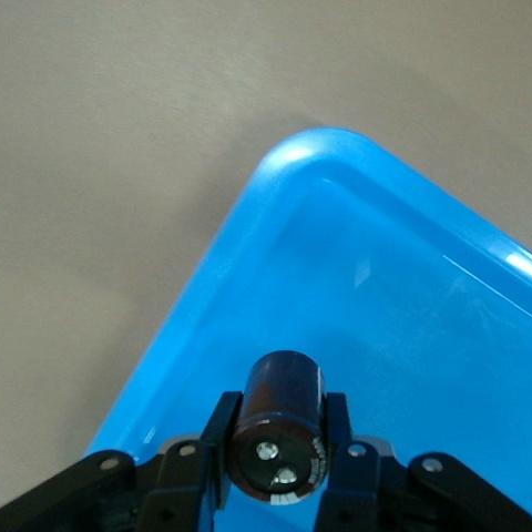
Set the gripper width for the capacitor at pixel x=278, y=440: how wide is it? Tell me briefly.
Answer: About 2.6 centimetres.
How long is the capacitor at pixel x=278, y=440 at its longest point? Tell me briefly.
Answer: Approximately 5.3 centimetres.
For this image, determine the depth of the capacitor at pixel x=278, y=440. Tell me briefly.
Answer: It's about 12.1 centimetres away.
